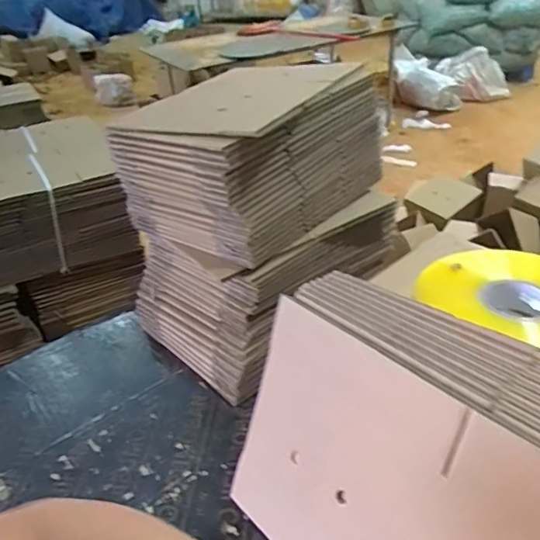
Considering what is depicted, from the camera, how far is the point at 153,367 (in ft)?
3.430

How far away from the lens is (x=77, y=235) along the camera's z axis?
4.600 feet

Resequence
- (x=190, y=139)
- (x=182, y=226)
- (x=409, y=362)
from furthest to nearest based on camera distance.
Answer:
1. (x=182, y=226)
2. (x=190, y=139)
3. (x=409, y=362)

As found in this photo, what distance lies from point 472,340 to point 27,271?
3.932 ft

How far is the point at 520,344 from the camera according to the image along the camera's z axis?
55.2cm

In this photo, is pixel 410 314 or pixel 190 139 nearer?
pixel 410 314

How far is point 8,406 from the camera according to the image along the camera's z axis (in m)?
0.979

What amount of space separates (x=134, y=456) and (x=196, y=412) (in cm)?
12.9

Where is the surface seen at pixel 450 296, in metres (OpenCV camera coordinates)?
(0.244, 0.036, 0.710)

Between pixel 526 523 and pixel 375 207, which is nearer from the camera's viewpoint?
pixel 526 523

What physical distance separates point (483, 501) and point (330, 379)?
0.775 feet

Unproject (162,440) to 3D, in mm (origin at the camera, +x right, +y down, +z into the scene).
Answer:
(-178, 283, 871)

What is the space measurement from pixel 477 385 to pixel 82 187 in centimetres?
109.8

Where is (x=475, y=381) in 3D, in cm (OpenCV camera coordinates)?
(20.1, 10.9, 51.5)

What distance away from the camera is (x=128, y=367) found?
1041 mm

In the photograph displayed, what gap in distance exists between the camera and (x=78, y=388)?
100.3 cm

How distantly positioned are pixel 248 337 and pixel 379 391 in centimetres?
28.1

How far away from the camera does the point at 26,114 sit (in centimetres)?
236.2

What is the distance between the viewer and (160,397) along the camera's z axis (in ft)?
3.172

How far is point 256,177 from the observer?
839 millimetres

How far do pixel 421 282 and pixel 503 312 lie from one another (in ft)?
0.367

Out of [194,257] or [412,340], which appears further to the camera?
[194,257]

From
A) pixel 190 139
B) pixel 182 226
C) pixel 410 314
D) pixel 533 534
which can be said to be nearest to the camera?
pixel 533 534
